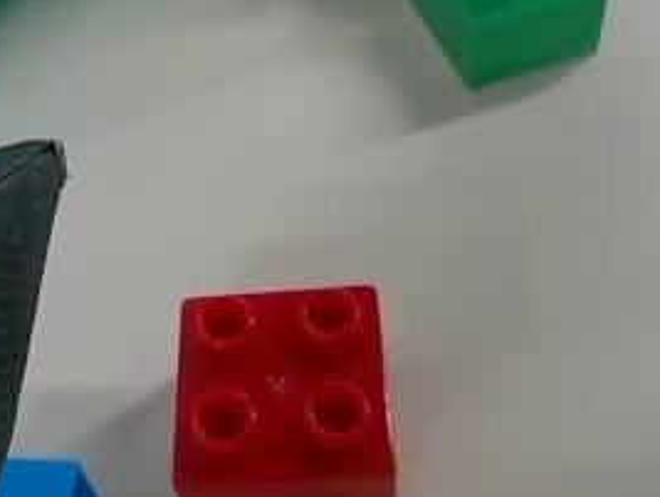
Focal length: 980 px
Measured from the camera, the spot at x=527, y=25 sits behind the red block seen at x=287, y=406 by 6 cm.
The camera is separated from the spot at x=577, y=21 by 21 cm.
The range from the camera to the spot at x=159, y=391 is 17 cm.
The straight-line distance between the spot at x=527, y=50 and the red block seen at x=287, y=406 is 10 cm.
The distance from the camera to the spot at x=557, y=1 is 20 cm.
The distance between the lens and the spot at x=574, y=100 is 21 cm.
